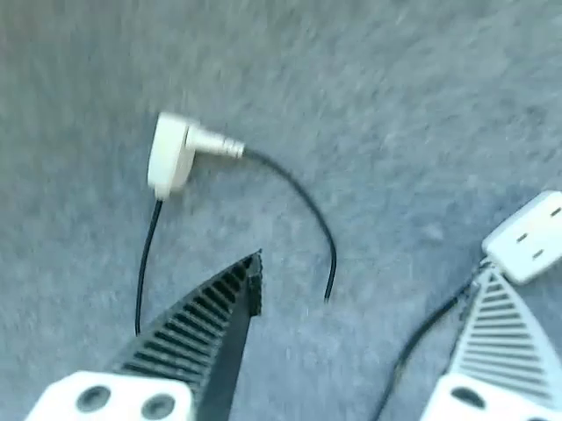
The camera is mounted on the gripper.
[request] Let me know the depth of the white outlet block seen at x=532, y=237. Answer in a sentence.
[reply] Seen from the camera, the white outlet block seen at x=532, y=237 lies at a depth of 21.8 centimetres.
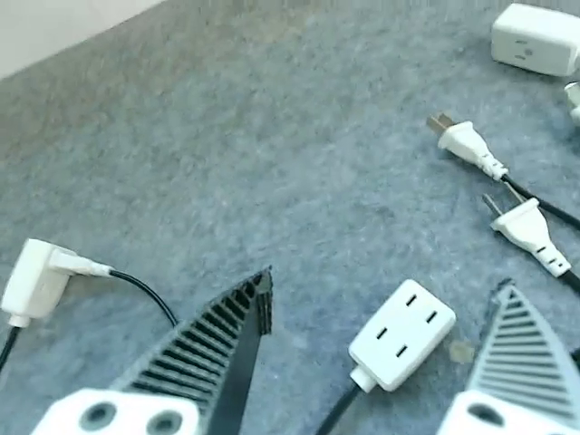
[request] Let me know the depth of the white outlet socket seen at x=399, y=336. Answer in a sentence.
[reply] Seen from the camera, the white outlet socket seen at x=399, y=336 lies at a depth of 19.6 centimetres.
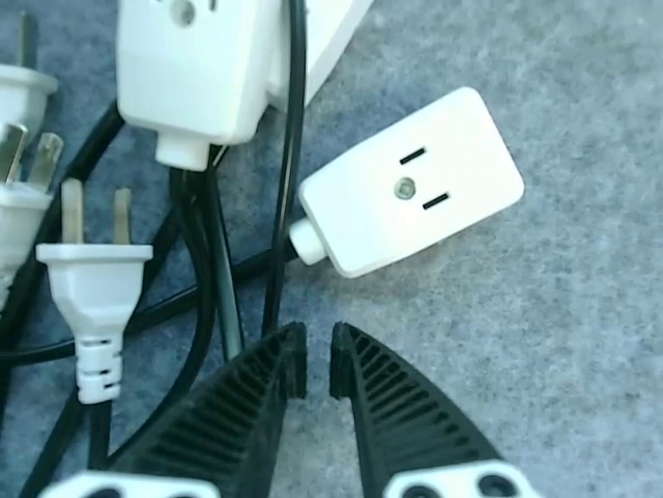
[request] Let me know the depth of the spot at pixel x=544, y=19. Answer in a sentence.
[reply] Seen from the camera, the spot at pixel x=544, y=19 lies at a depth of 13.4 centimetres.
